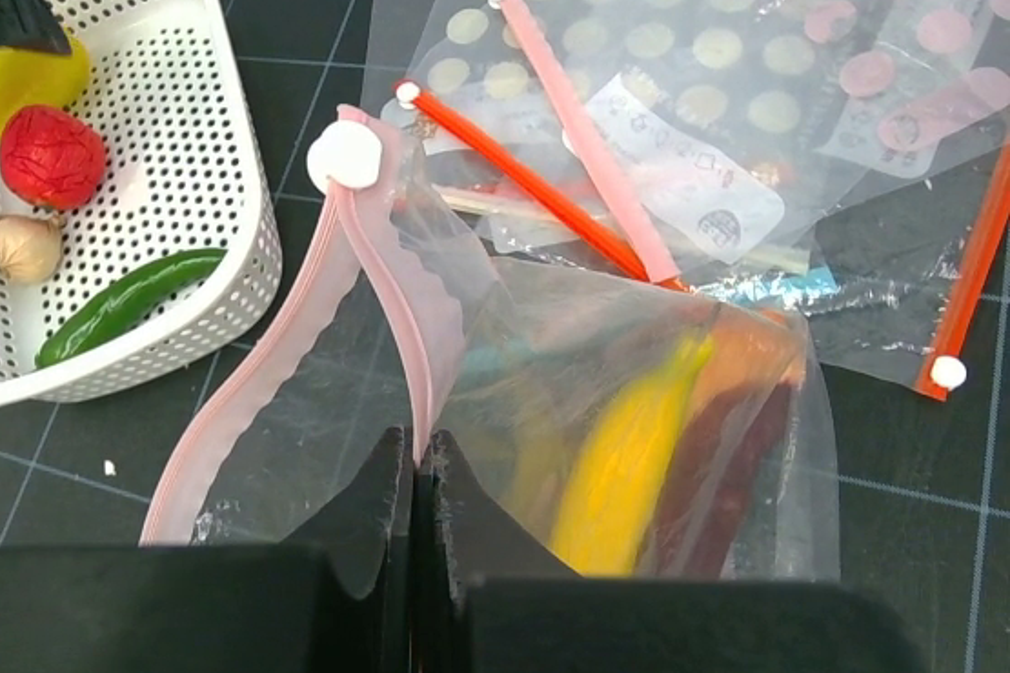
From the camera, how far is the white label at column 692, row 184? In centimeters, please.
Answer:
40.2
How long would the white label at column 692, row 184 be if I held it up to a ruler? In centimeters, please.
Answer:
13.3
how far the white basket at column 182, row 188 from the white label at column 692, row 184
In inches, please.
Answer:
13.2
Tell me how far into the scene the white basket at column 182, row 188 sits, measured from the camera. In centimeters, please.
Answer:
49.4
